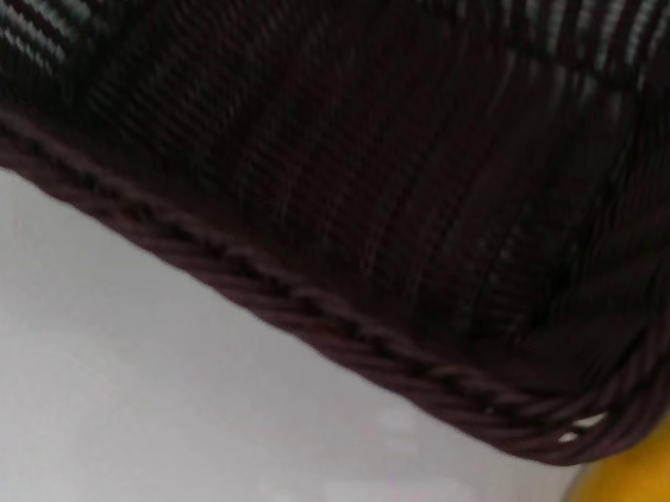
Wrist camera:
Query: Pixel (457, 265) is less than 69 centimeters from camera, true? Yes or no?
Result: Yes.
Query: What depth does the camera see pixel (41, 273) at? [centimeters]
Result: Its depth is about 31.9 centimeters.
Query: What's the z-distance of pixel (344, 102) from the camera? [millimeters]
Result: That's 304 millimeters.
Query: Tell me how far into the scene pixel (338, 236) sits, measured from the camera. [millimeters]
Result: About 285 millimeters.
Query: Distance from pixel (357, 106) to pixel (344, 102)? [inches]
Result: Just about 0.2 inches.
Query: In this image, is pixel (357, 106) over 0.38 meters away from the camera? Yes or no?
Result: No.
